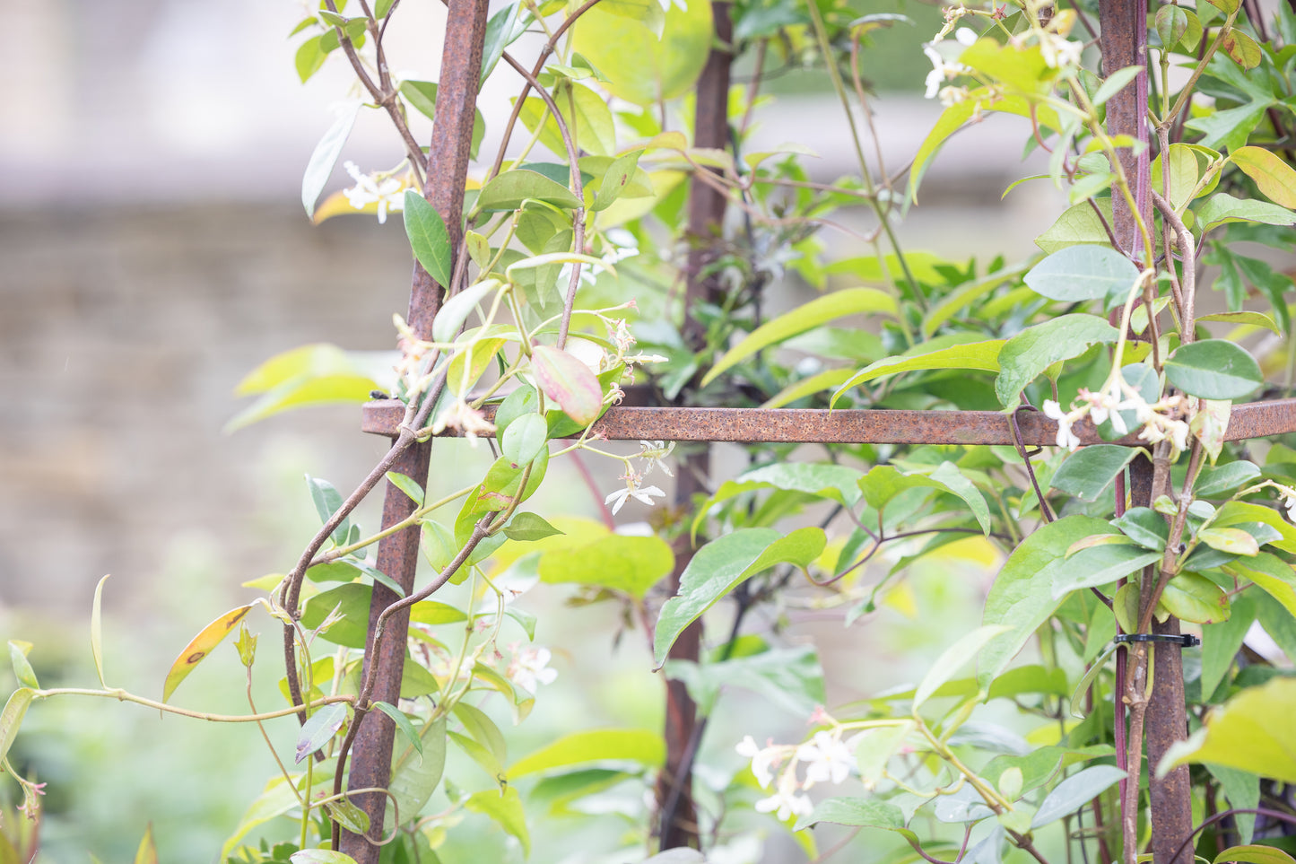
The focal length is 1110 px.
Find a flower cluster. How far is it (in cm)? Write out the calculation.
Location: (1111, 409)
Edge pixels: (1043, 410), (1187, 418)
Apparent span = √((1187 − 1043)² + (418 − 410)²) = 144 px
Real span ≈ 6.4 cm
Depth = focal length × real span ÷ apparent span = 1110 × 6.4 ÷ 144 = 49.3 cm
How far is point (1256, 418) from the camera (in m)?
0.554
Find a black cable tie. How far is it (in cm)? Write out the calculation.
Location: (1160, 639)
Edge pixels: (1112, 640), (1200, 640)
Apparent span = 1200 − 1112 = 88 px
Real span ≈ 4.3 cm
Depth = focal length × real span ÷ apparent span = 1110 × 4.3 ÷ 88 = 54.2 cm
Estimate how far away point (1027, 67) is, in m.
0.480
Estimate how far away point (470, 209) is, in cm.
60.9
